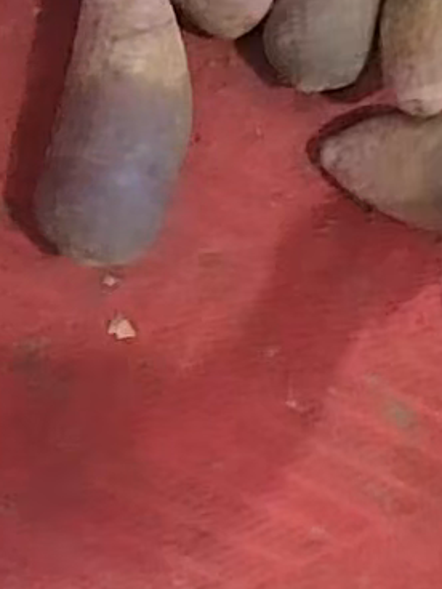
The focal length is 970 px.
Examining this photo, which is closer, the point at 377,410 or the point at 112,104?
the point at 112,104

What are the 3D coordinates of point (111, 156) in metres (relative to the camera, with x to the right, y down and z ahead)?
(-0.060, -0.076, 0.528)

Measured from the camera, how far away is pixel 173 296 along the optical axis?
0.622m

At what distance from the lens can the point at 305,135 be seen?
63.4 centimetres

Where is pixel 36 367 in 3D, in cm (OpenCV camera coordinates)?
(-11.5, 4.5, 59.9)

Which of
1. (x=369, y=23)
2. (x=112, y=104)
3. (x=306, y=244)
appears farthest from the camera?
(x=306, y=244)

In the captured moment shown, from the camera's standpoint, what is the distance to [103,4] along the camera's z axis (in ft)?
1.732

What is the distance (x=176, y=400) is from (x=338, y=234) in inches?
6.00

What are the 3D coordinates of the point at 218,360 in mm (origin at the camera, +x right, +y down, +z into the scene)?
(-2, 42, 630)

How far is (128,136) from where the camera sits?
20.90 inches

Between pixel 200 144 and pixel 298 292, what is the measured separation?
11.4 centimetres

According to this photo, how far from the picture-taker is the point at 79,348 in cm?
60.6

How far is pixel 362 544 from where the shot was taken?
2.167ft

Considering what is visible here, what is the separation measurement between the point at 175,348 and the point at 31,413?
100mm

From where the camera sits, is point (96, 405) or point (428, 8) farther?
point (96, 405)

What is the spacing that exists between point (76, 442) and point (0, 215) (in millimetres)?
149

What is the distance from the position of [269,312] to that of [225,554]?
156mm

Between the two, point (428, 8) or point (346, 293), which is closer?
point (428, 8)

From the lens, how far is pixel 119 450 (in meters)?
0.617

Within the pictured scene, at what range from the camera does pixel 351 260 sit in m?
0.655

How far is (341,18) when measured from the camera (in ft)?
1.891

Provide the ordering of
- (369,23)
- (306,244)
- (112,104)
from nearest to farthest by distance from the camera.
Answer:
(112,104), (369,23), (306,244)

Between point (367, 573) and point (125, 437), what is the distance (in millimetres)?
184
